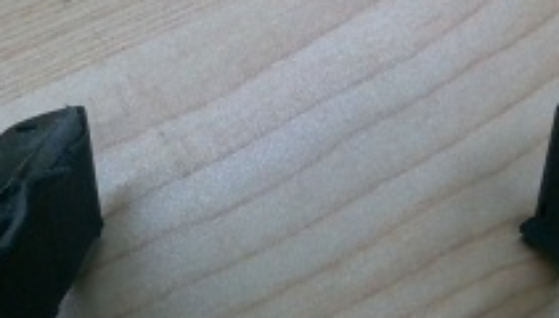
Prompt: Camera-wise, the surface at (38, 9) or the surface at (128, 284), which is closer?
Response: Out of the surface at (38, 9) and the surface at (128, 284), closest to the camera is the surface at (128, 284).

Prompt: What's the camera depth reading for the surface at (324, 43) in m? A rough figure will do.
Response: The surface at (324, 43) is at a depth of 0.12 m.

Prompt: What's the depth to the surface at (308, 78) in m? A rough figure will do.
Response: Seen from the camera, the surface at (308, 78) lies at a depth of 0.12 m.

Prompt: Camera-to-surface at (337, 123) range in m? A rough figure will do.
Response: In camera coordinates, the surface at (337, 123) has a depth of 0.11 m.

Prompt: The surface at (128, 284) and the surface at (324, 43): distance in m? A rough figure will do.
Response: In the real scene, the surface at (128, 284) and the surface at (324, 43) are separated by 0.06 m, point to point.

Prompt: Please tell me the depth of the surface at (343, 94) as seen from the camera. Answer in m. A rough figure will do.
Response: Looking through the camera, the surface at (343, 94) is about 0.12 m away.

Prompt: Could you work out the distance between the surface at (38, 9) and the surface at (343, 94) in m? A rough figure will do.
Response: From the surface at (38, 9) to the surface at (343, 94) it is 0.07 m.

